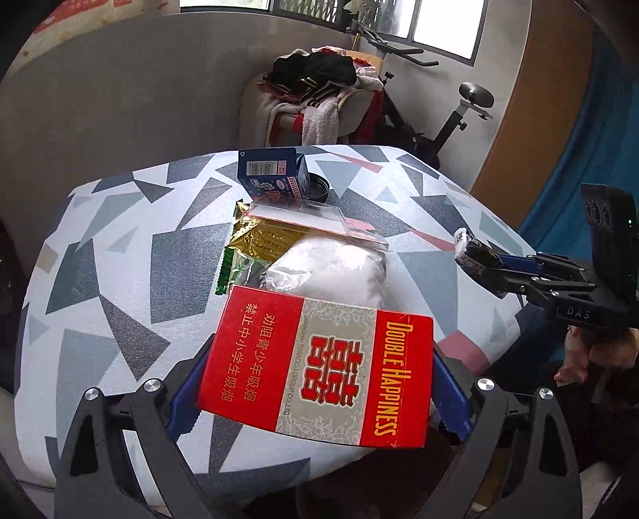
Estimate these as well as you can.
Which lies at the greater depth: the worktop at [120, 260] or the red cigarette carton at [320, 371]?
worktop

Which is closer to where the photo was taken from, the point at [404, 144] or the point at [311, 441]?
point at [311, 441]

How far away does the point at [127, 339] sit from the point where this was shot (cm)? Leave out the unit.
18.9

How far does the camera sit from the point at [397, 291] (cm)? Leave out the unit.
28.3

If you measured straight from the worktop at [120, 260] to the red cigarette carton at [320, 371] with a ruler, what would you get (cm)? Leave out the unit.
31.6

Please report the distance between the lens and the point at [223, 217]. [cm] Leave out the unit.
33.4

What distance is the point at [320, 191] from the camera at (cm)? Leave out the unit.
39.6

